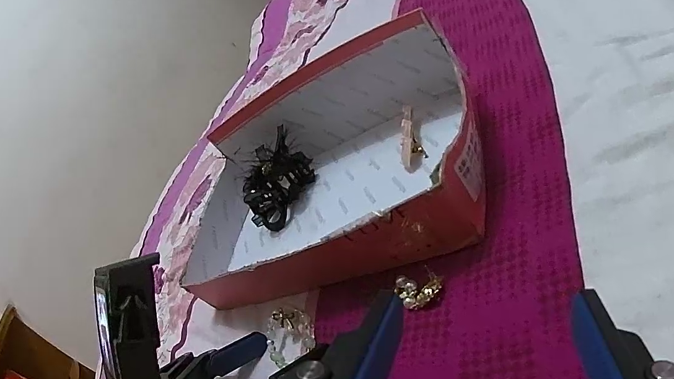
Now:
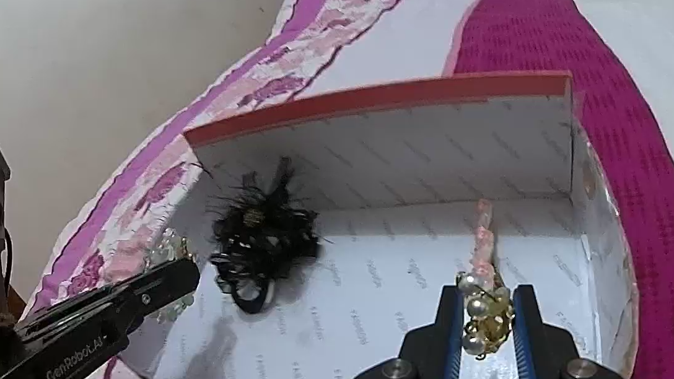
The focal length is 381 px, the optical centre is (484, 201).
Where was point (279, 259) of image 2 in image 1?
[290, 190]
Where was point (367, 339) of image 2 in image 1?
[348, 211]
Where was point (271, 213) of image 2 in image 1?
[278, 160]
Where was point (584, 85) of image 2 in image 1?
[484, 13]
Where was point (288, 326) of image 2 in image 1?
[302, 225]
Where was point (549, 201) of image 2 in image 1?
[453, 95]
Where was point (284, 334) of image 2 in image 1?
[300, 231]
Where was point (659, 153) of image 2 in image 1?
[529, 40]
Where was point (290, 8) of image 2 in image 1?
[259, 33]
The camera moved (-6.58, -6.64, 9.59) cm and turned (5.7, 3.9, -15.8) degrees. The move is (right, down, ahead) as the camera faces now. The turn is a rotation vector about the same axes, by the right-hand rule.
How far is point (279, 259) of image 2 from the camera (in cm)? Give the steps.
Same point in image 1: (290, 190)
Lens distortion: too large to triangulate
Depth by eye: about 20.0 cm
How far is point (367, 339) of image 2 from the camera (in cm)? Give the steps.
Same point in image 1: (348, 211)
Lens distortion: too large to triangulate
Depth by eye: about 17.4 cm
